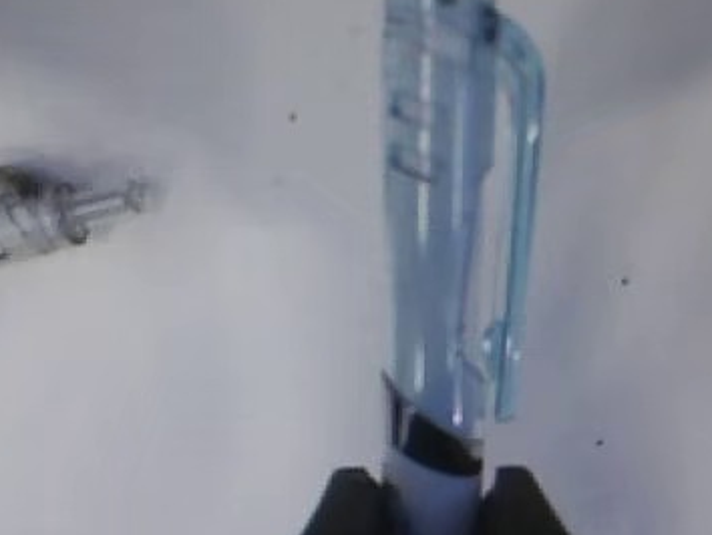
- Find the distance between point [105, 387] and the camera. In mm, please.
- About 186 mm.
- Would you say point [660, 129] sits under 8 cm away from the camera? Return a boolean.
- False
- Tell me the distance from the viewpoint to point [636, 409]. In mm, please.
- About 177 mm.
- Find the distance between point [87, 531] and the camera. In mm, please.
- About 193 mm.
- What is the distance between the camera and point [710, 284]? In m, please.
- About 0.170 m.
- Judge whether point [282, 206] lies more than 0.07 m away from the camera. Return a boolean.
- True
